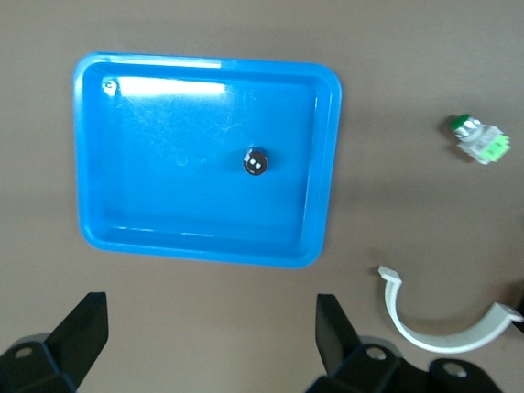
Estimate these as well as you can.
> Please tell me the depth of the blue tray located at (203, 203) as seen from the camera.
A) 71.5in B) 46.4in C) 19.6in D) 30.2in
C) 19.6in
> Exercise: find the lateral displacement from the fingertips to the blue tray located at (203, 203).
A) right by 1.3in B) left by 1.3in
B) left by 1.3in
